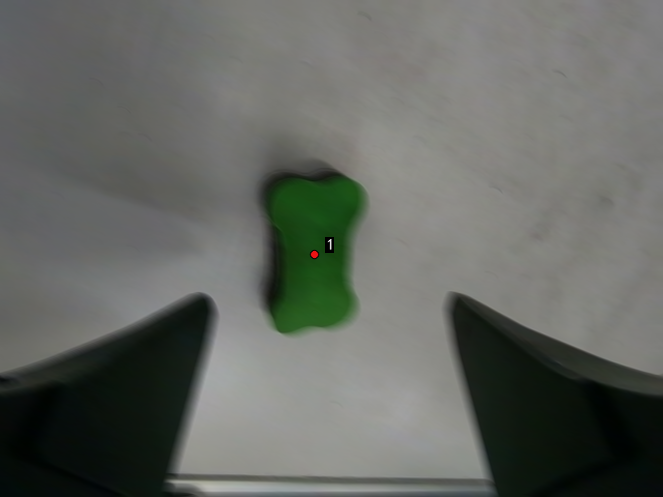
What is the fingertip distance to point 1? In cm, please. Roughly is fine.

approximately 3 centimeters

